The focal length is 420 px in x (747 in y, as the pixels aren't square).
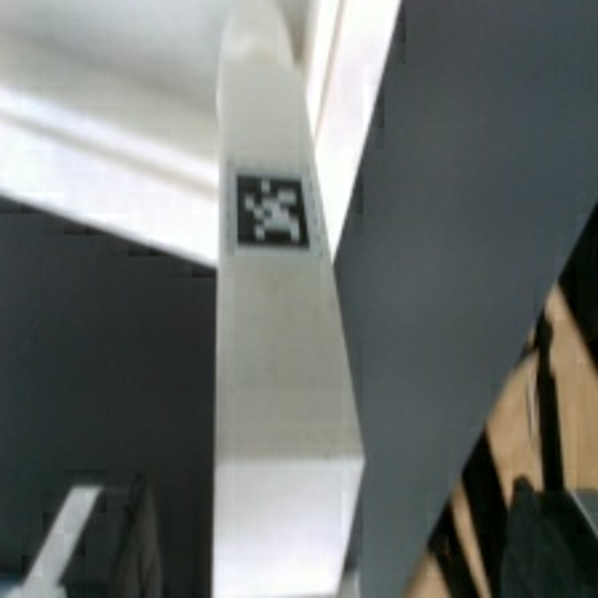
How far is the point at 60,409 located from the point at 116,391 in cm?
3.6

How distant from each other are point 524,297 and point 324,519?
0.229m

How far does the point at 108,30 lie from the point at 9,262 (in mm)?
98

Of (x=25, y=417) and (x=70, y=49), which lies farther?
(x=25, y=417)

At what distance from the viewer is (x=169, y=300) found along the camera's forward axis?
0.242 metres

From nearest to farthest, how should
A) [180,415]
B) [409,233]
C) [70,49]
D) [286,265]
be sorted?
[286,265]
[70,49]
[409,233]
[180,415]

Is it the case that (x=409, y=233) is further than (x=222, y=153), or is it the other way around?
(x=409, y=233)

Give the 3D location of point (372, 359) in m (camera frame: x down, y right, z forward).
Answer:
(0.024, 0.046, 0.277)

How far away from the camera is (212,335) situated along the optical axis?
0.835ft

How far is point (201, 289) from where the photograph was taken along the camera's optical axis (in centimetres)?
24.1

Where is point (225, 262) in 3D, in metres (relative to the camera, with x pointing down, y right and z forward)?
(-0.004, -0.020, 0.106)

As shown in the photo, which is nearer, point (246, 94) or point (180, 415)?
point (246, 94)

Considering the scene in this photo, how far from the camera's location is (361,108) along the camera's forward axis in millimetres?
176

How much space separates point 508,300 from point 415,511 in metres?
0.130

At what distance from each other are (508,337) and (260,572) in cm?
24.0

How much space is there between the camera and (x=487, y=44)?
0.205 m

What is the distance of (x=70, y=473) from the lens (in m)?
0.286

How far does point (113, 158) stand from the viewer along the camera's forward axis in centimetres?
17.5

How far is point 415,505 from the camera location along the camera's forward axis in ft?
1.129

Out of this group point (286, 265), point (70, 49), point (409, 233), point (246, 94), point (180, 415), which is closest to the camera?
point (286, 265)

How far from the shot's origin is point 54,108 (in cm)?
16.5

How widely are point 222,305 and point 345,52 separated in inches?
3.73

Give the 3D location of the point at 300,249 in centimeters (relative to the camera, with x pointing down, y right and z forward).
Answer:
(-0.7, -0.1, 11.3)
